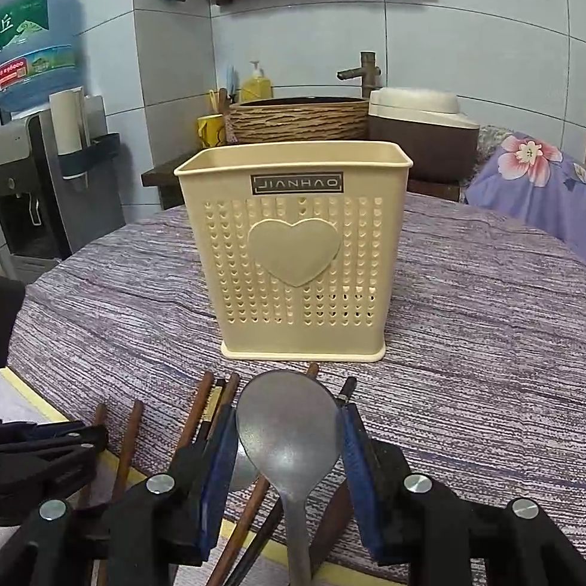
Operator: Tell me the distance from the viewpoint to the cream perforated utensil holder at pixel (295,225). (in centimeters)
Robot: approximately 21.7 centimeters
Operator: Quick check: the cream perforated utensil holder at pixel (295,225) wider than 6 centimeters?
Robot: yes
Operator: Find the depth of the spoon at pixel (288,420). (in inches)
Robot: approximately 4.4 inches
